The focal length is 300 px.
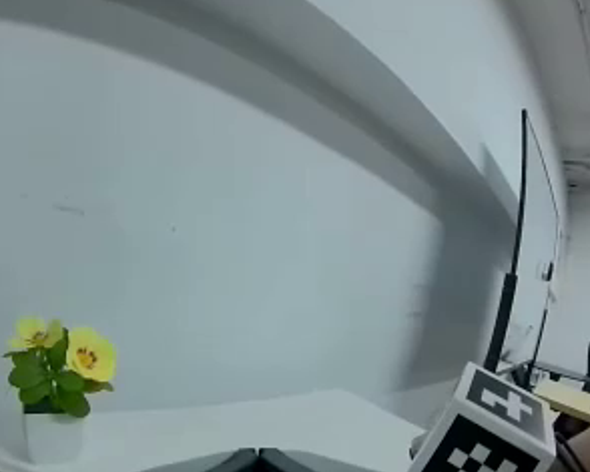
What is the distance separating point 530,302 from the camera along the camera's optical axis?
1.228m

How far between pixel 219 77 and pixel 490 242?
1.639 metres

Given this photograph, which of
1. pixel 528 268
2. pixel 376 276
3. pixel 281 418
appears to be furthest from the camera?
pixel 528 268

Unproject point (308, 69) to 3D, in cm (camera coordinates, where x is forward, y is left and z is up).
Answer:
(71.3, -3.8, 40.4)

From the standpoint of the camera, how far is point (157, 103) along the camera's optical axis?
0.500m

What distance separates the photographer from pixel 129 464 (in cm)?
24.1

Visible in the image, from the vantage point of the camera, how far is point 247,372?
0.616 m

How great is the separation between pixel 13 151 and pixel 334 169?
67.2 centimetres

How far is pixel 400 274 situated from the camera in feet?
3.236

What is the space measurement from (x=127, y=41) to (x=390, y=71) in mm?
541

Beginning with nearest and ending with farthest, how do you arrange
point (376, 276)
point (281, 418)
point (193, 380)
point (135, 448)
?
point (135, 448), point (281, 418), point (193, 380), point (376, 276)

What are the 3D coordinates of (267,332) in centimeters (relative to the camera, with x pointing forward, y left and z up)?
(65.1, 5.9, -21.5)

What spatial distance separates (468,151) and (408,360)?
2.517 ft

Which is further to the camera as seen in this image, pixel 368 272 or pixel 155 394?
pixel 368 272

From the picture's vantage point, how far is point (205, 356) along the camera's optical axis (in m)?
0.553

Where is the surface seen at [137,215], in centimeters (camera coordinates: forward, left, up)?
(47.7, 26.6, 4.1)

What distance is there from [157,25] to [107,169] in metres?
0.298

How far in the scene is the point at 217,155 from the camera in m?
0.575

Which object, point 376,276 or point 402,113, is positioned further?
point 376,276

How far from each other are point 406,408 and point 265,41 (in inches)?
52.67

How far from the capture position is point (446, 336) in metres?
1.281

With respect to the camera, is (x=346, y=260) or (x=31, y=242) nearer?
(x=31, y=242)

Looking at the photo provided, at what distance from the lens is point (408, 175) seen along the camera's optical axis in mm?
1000
